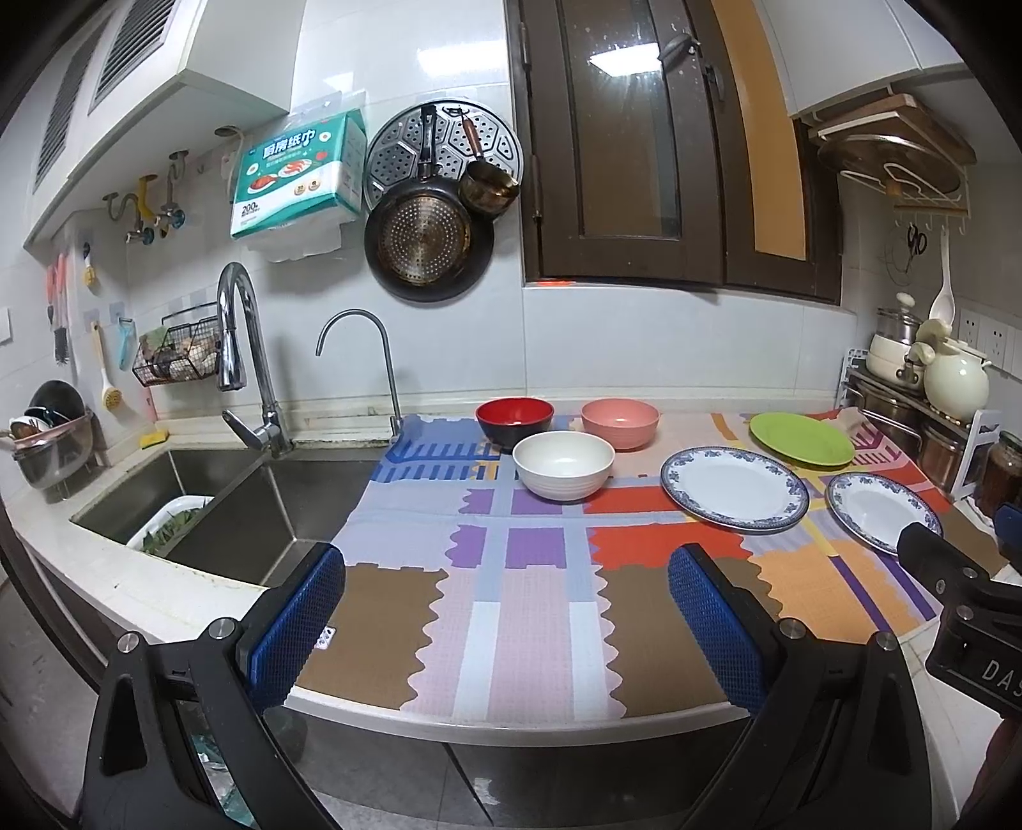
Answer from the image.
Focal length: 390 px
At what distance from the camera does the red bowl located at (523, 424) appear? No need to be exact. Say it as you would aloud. Five hundred forty-eight millimetres.
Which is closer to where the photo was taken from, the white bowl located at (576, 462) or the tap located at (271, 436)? The white bowl.
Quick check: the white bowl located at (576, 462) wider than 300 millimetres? No.
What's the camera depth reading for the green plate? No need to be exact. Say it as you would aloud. Five hundred sixty-nine millimetres.
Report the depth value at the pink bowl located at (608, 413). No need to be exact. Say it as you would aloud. Six hundred forty-five millimetres.
